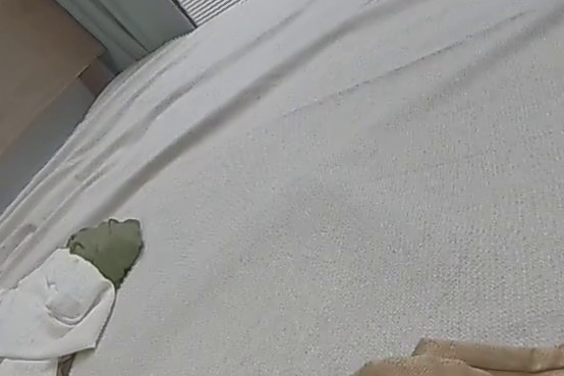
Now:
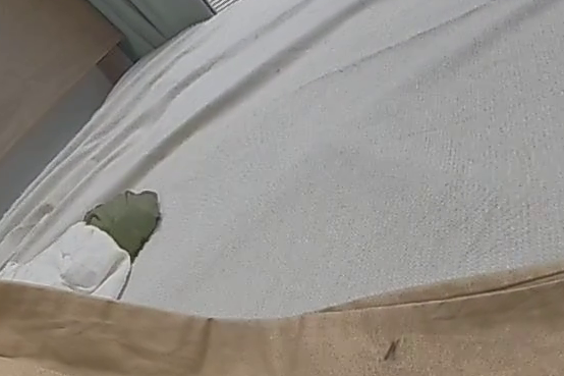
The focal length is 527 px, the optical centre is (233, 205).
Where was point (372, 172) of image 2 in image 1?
[348, 214]
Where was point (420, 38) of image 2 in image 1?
[398, 73]
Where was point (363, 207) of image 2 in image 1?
[340, 250]
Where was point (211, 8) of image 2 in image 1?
[192, 22]
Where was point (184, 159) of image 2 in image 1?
[166, 185]
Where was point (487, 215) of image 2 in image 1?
[456, 266]
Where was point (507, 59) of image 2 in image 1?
[481, 102]
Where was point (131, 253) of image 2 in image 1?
[115, 282]
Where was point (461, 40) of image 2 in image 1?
[437, 78]
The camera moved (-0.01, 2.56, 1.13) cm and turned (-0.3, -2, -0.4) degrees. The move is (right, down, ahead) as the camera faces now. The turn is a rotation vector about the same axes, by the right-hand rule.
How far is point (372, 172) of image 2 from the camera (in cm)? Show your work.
In image 1: (348, 214)
Lens distortion: small
With the camera's turn undone = (348, 214) rotated by (0.3, 2, 0.4) degrees = (367, 212)
Disparity in y = 212 - 172 = 40 px
Pixels from centre = 212 - 205 = 7 px
Depth = (focal length * move down - pixels from centre * move ahead) / disparity = (527 * 2.56 - 7 * 1.13) / 40 = (1349.12 - 7.91) / 40 = 1341.21 / 40 = 33.5 cm
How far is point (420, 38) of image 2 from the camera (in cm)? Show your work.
In image 1: (398, 73)
Lens distortion: too large to triangulate
Estimated depth: about 41.7 cm
